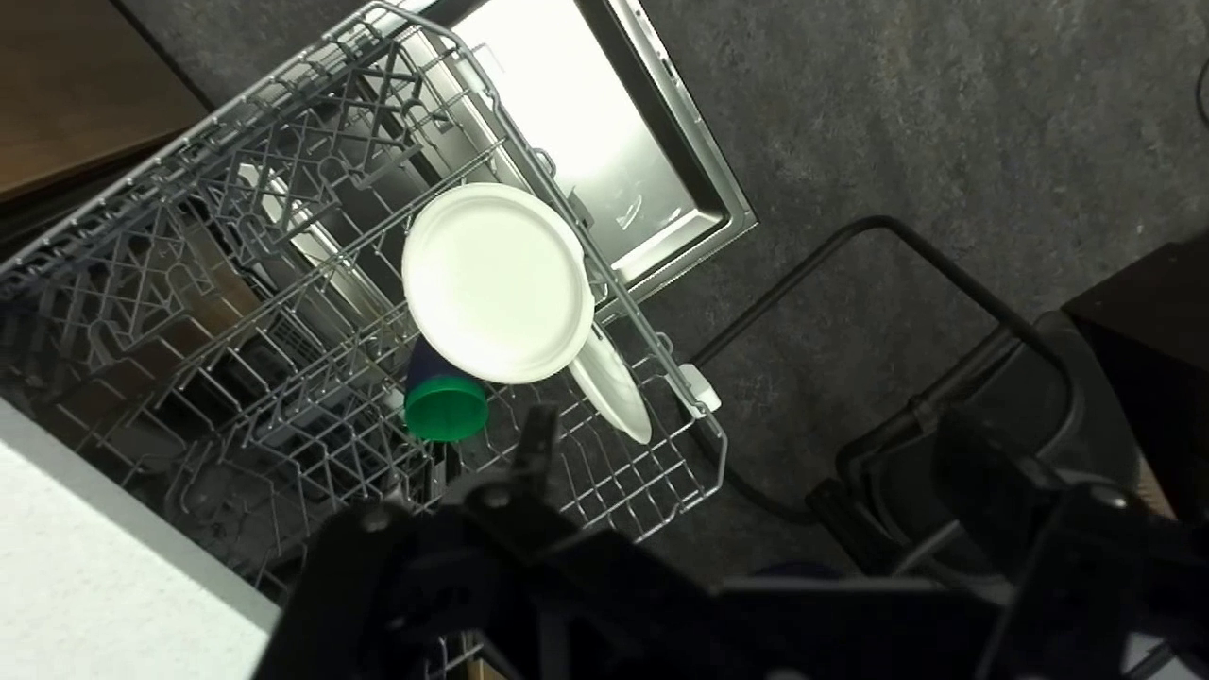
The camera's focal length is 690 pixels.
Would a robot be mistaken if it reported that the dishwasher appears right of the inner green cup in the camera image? yes
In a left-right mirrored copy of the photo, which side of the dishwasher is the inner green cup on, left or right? left
